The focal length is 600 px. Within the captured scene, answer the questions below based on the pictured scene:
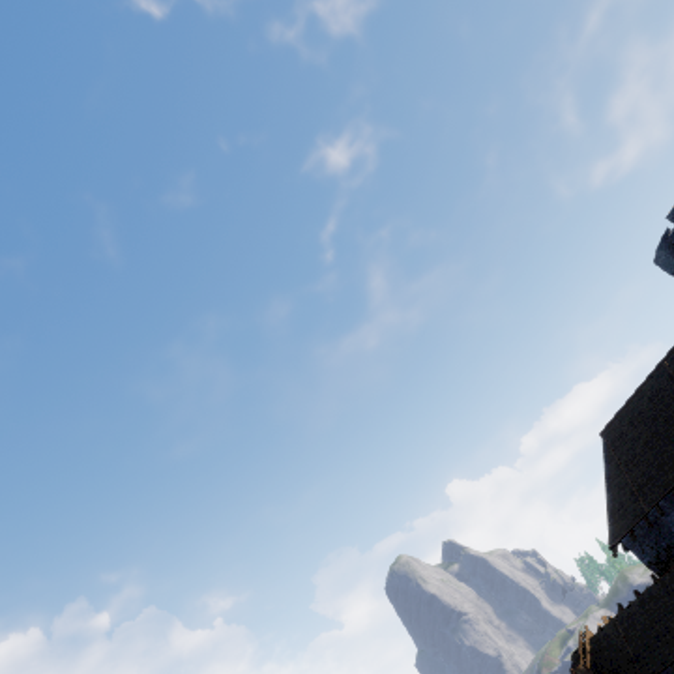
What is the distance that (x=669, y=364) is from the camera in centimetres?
3532

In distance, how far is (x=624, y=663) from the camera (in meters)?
32.4

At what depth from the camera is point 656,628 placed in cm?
3130

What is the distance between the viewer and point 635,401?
121 ft

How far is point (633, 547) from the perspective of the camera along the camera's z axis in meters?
34.6

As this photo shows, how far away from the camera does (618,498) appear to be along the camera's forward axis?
3567 centimetres
